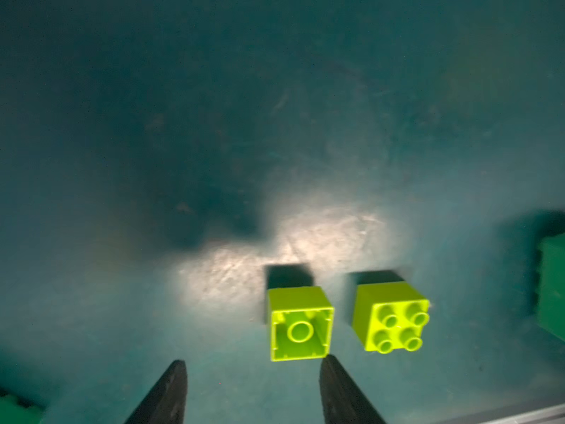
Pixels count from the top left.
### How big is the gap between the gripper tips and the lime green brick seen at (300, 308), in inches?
1.7 in

